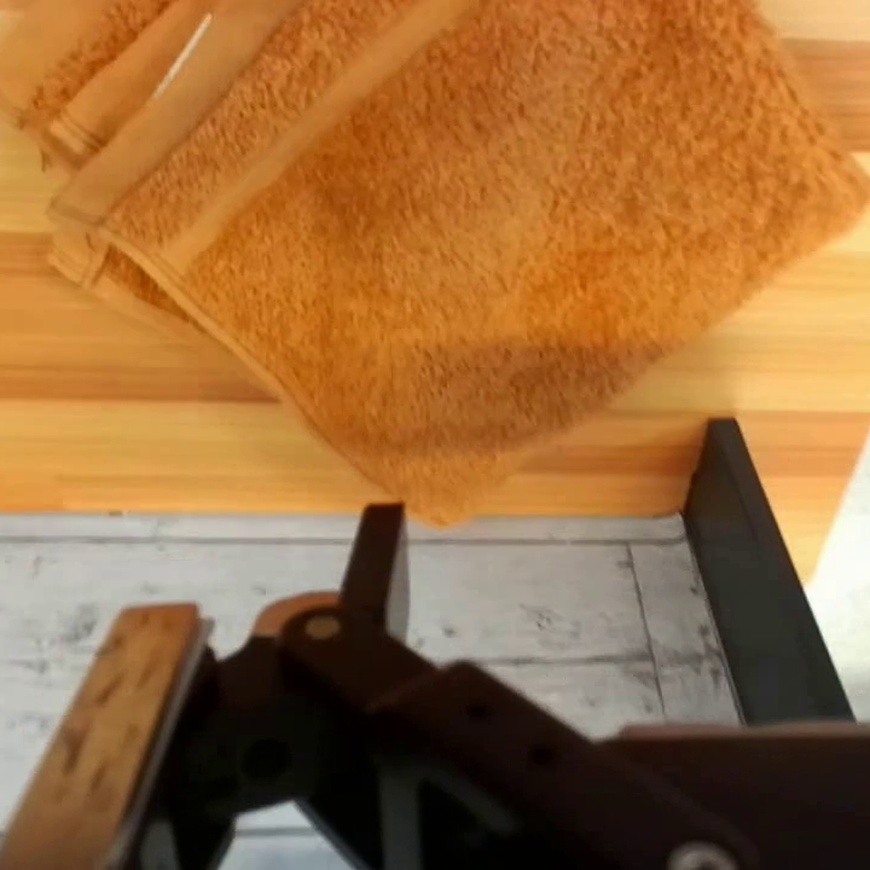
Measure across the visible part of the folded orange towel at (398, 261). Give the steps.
True span ≈ 20.8 cm
Edges: (51, 261), (795, 261)
Span in pixels = 795 − 51 = 744 px
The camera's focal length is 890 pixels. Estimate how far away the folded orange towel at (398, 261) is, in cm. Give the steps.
Distance = focal length × true span / span in pixels = 890 × 20.8 / 744 = 24.9 cm
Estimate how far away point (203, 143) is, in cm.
22.4
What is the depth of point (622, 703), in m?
0.259
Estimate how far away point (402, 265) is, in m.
0.241
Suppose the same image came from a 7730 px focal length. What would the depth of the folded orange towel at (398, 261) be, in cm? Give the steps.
Distance = focal length × true span / span in pixels = 7730 × 20.8 / 744 = 216.1 cm
